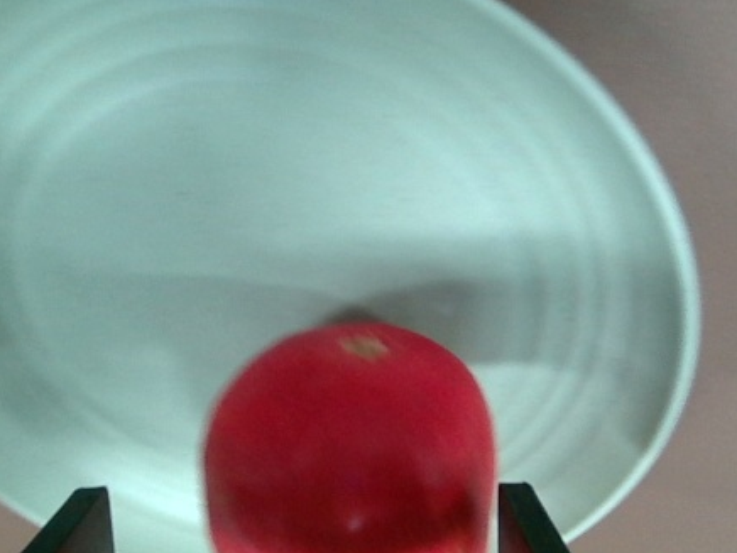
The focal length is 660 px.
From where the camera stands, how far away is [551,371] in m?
0.19

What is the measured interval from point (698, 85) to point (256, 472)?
0.437ft

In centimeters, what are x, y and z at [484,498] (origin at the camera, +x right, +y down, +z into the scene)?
(2.7, 5.1, 15.3)

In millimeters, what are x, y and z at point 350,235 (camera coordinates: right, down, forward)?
(-5, -11, 177)

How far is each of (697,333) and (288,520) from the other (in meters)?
0.13

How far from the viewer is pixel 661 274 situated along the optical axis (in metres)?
0.16

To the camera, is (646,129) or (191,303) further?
(191,303)

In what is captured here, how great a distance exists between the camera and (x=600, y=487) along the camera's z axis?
7.53 inches

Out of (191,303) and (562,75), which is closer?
(562,75)

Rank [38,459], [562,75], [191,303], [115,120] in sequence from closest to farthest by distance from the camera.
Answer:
1. [562,75]
2. [115,120]
3. [191,303]
4. [38,459]

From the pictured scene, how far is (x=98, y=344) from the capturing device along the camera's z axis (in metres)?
0.21

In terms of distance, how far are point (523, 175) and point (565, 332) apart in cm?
4.9

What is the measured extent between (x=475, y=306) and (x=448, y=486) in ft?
0.19

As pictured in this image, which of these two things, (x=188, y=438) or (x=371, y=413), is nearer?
(x=371, y=413)

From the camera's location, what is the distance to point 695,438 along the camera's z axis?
0.21m

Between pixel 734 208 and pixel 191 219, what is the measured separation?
0.14m

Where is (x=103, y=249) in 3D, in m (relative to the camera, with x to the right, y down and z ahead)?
(-0.077, -0.008, 0.187)

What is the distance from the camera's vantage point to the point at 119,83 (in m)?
0.16

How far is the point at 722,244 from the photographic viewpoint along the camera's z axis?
17.3 cm

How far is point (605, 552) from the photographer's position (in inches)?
9.97

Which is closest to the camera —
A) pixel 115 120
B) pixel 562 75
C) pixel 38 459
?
pixel 562 75

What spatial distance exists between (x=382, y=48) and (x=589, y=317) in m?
0.09

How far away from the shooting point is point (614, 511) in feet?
0.79
